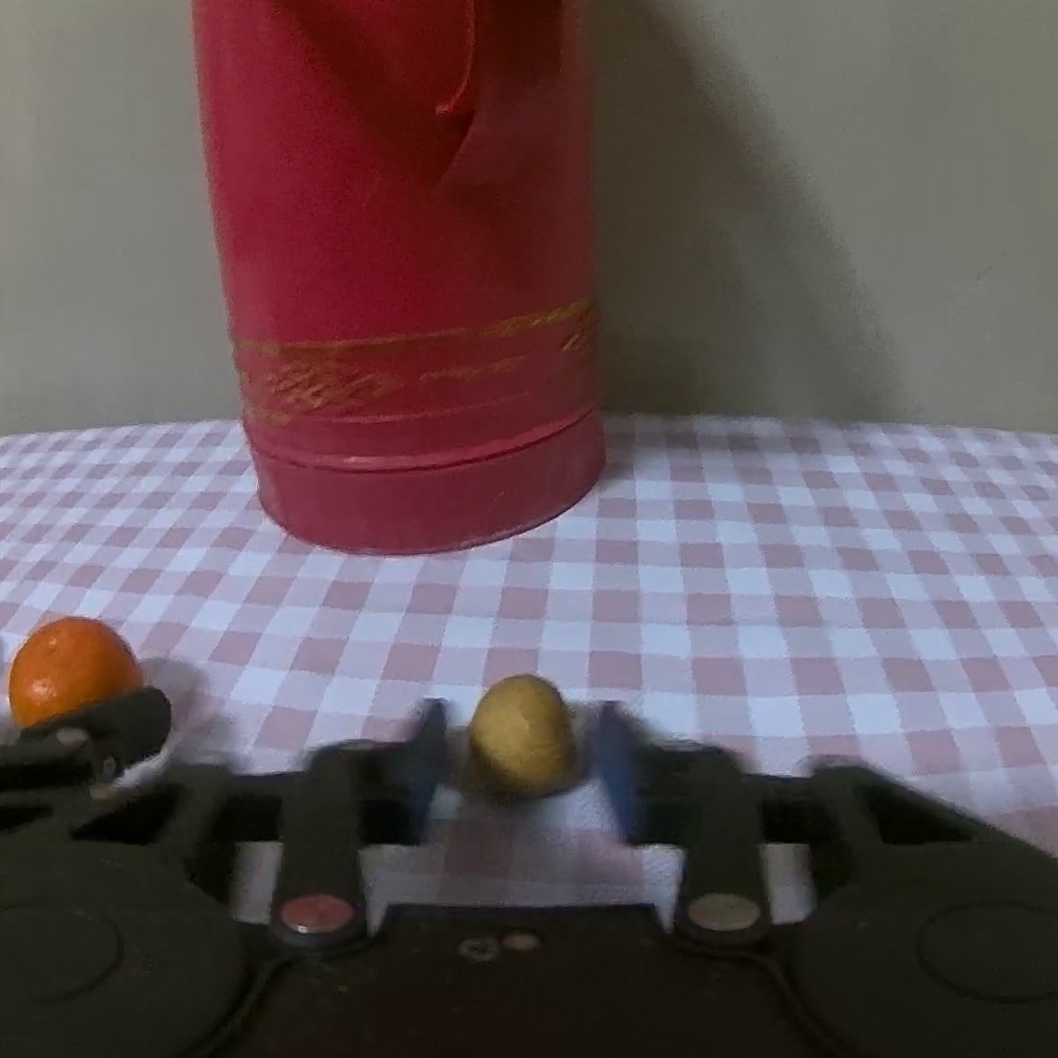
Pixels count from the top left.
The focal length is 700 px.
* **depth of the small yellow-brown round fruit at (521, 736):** 13.7 cm.
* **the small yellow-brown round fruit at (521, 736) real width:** 2.2 cm.
